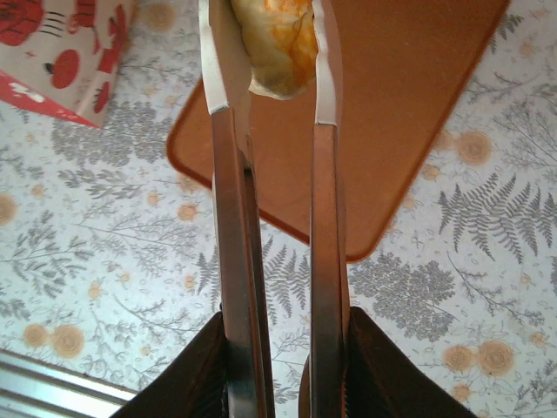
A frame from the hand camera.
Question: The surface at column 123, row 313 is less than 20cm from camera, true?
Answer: no

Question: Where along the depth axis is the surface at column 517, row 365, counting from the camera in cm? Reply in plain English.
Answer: I'd say 37.4cm.

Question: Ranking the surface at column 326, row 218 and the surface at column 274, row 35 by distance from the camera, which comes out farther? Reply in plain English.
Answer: The more distant is the surface at column 274, row 35.

